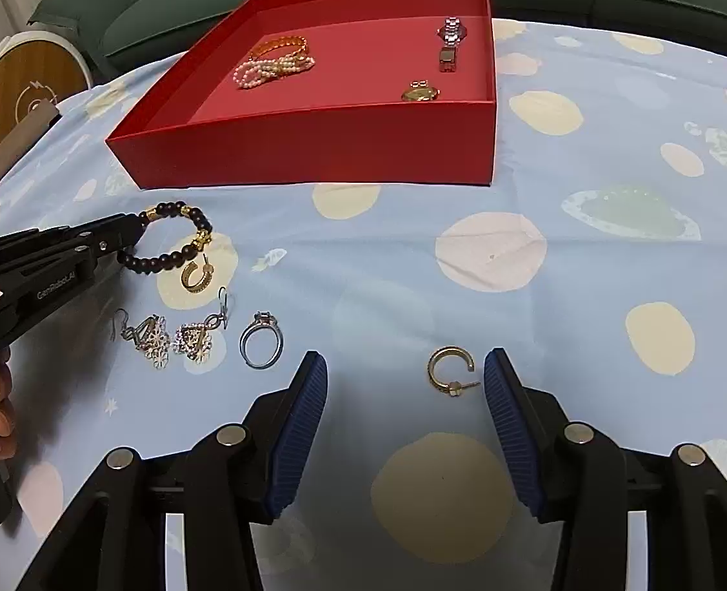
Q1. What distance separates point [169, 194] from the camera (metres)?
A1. 0.236 metres.

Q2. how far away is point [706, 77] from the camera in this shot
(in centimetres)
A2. 19.6 centimetres.

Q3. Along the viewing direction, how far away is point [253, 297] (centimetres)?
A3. 18.1 centimetres.

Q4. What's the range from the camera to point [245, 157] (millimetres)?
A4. 200 millimetres.

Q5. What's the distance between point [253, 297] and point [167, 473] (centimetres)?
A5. 11.7 centimetres.

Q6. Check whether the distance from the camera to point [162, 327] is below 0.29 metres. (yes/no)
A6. Yes.

